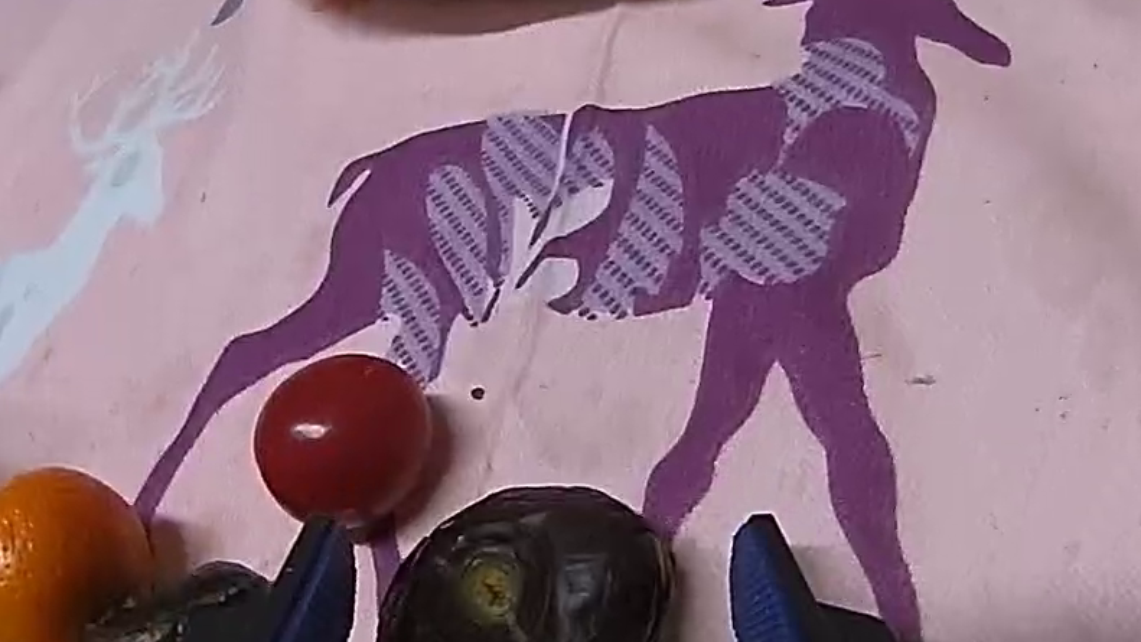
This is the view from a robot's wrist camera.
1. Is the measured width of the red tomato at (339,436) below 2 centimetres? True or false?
false
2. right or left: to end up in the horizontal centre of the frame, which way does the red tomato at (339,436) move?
right
